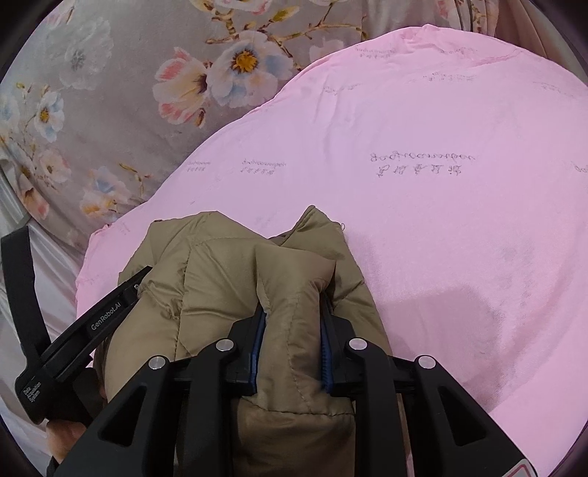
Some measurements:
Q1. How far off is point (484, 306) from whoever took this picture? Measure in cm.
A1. The depth is 8.2 centimetres.

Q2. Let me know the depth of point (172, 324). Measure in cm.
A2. About 11.7 centimetres.

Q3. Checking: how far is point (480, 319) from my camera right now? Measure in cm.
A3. Looks like 8.0 centimetres.

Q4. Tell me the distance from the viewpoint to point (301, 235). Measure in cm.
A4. The depth is 14.6 centimetres.

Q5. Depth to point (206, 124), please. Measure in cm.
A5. About 53.2 centimetres.

